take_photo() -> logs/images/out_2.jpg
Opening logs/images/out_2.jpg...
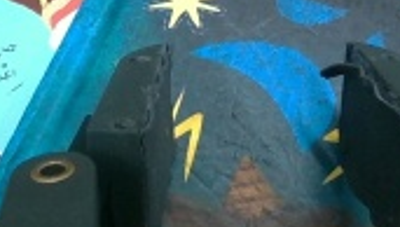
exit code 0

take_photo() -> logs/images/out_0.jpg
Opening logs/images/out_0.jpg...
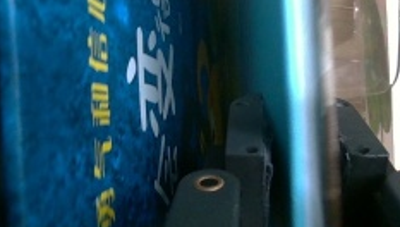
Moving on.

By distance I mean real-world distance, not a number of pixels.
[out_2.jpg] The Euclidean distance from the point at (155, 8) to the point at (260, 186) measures 5.2 centimeters.
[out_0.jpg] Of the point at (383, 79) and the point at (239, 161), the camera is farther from the point at (383, 79).
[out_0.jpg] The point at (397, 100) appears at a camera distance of 24.6 centimeters.
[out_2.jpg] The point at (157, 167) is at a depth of 7.9 centimeters.
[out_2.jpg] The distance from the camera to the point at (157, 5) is 12.7 centimeters.
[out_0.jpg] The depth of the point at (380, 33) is 25.7 centimeters.
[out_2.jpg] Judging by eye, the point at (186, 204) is 10.6 centimeters from the camera.
